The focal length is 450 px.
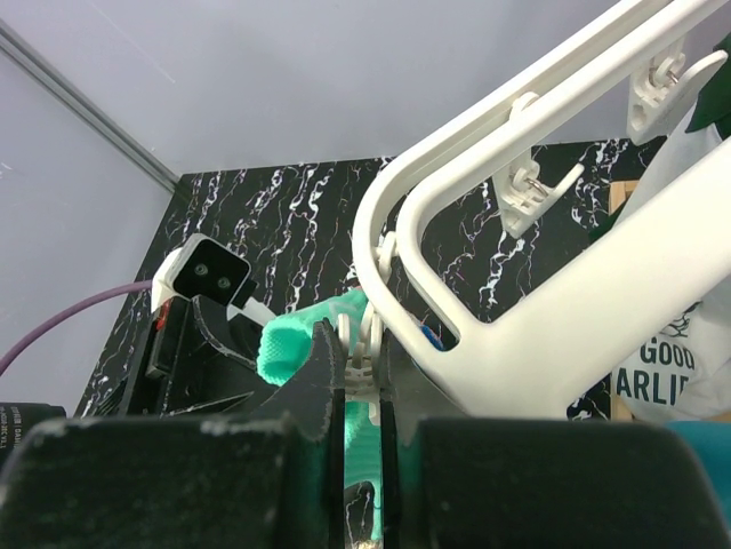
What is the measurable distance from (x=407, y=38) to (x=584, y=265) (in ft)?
1.852

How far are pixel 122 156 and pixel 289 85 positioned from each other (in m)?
0.449

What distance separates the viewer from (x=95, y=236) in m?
0.877

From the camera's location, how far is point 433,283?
0.118 m

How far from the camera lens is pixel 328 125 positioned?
0.771 metres

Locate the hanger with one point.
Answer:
(537, 207)

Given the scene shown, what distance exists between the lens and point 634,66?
0.414 feet

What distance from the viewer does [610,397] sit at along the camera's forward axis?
0.518 meters

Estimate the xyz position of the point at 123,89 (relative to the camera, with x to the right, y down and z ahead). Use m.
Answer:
(-0.438, -0.337, 0.788)

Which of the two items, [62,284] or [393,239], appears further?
[62,284]

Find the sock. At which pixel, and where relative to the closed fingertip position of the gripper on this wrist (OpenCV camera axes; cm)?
[291, 344], offset (-2.8, 0.6, 2.2)

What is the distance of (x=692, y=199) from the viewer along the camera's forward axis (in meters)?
0.112

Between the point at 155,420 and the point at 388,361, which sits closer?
the point at 155,420

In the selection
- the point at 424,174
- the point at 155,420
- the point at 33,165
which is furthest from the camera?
the point at 33,165

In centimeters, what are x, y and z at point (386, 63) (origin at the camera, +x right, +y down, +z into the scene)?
(2.3, -30.4, 62.8)

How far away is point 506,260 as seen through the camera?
2.109 feet

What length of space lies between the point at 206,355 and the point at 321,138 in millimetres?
641

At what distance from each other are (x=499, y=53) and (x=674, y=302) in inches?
22.20

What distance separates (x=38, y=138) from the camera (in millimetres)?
774
